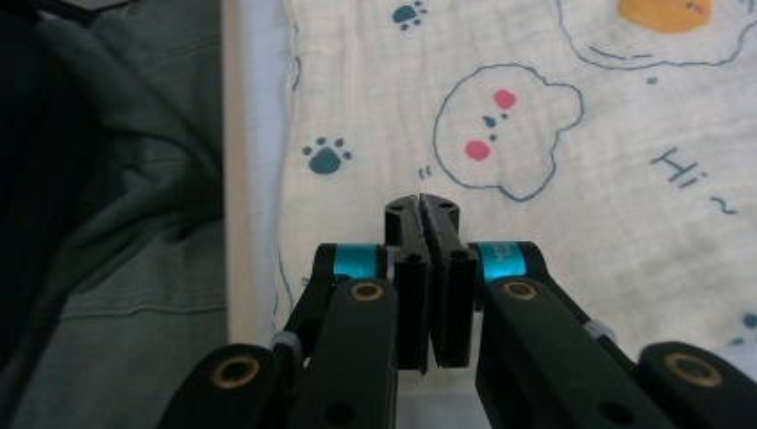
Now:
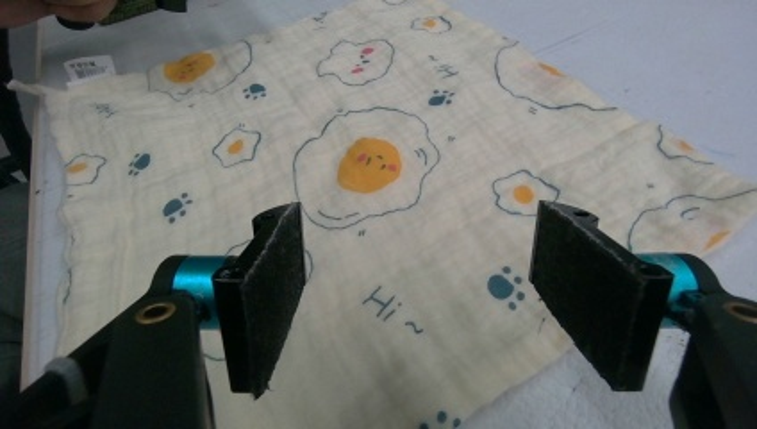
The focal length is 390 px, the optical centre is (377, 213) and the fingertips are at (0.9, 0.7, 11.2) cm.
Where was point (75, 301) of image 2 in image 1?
[306, 88]
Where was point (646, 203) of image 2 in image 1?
out of view
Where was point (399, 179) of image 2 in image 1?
[709, 25]
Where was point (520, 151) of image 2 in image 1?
out of view
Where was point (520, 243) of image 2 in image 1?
out of view
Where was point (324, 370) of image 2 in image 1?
[595, 224]
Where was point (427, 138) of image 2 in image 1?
out of view
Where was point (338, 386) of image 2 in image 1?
[615, 246]
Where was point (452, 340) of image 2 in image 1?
out of view
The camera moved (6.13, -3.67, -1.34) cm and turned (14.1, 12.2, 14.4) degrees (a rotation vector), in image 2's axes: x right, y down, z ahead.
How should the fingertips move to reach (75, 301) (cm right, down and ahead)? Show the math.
Same point in image 1: (306, 88)
Lens distortion: small
Corrected for the turn = (306, 88) rotated by (-14.1, -12.2, -14.4) degrees = (202, 215)
Parallax in x = 202 - 75 = 127 px
Pixels from centre = 202 - 377 = -175 px
Depth = (focal length × move right - pixels from centre × move ahead) / parallax = (390 × 6.13 - (-175) × (-1.34)) / 127 = (2390.7 - 234.5) / 127 = 2156.2 / 127 = 17.0 cm
Right of the camera ≈ -13.3 cm
Down from the camera ≈ 3.9 cm
From the fingertips = (right, down, depth) - fingertips = (-13.3, 3.9, 17.0) - (0.9, 0.7, 11.2) = (-14.2, 3.2, 5.8) cm
If I closed now, would that point be between the fingertips? no
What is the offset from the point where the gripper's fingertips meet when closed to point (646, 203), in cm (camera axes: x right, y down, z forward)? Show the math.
Same point in image 1: out of view, so can't triangulate
Depth by eye ≈ 16.7 cm
Right of the camera ≈ 11.7 cm
Down from the camera ≈ -0.4 cm
From the fingertips = (right, down, depth) - fingertips = (11.7, -0.4, 16.7) - (0.9, 0.7, 11.2) = (10.8, -1.1, 5.5) cm
If I closed now, would that point be between the fingertips? no
